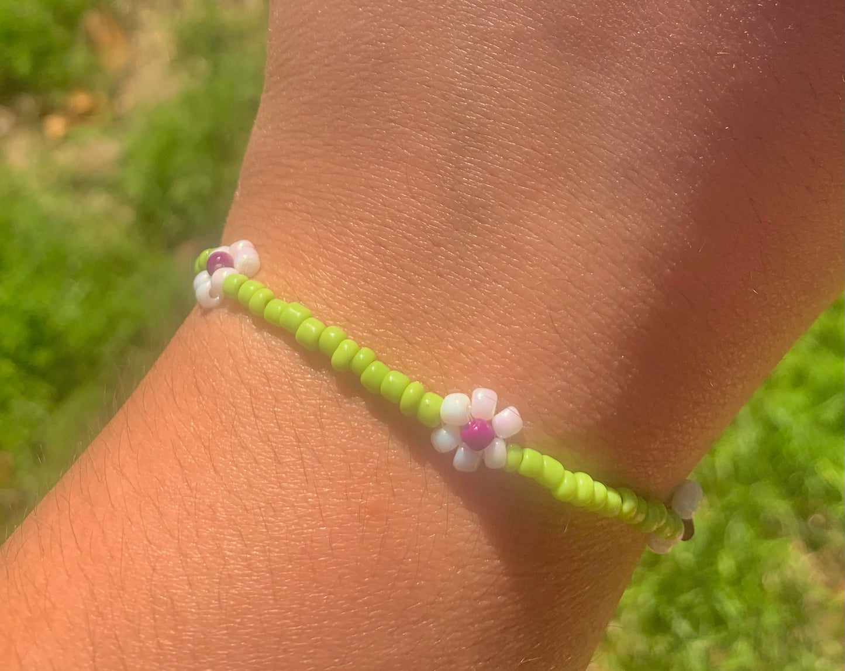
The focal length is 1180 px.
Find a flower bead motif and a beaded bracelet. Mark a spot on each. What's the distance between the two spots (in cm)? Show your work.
Flower bead motif: pixel (476, 429), depth: about 11.5 cm
Beaded bracelet: pixel (442, 413), depth: about 11.7 cm
Difference across the image: about 0.3 cm
Depth difference = 11.7 - 11.5 = 0.2 cm
Straight-line distance = sqrt(difference across the image^2 + depth difference^2) = sqrt(0.3^2 + 0.2^2) = 0.4 cm
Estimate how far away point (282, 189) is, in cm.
12.7
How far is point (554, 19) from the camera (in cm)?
11.7
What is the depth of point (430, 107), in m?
0.120
